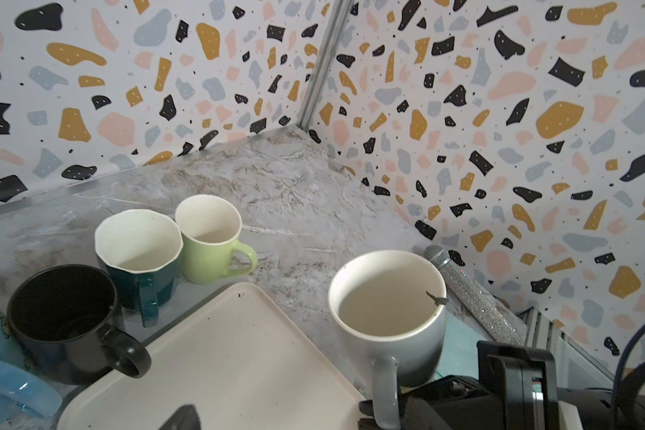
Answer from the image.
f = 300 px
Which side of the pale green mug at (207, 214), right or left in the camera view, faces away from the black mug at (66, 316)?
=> right
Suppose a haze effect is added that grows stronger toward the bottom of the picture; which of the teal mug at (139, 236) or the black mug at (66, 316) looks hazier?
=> the black mug
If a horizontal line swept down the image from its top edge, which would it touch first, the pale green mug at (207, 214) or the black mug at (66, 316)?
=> the pale green mug
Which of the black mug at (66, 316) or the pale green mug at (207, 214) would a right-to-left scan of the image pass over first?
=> the pale green mug
